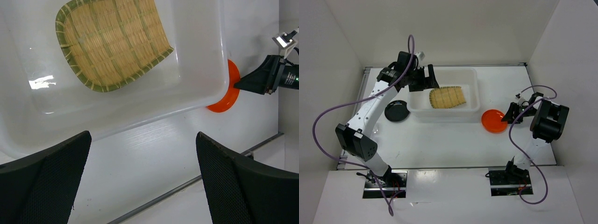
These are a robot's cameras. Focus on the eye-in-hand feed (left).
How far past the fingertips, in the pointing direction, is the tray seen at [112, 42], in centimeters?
About 25.9 centimeters
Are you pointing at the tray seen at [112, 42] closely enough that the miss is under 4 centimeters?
No
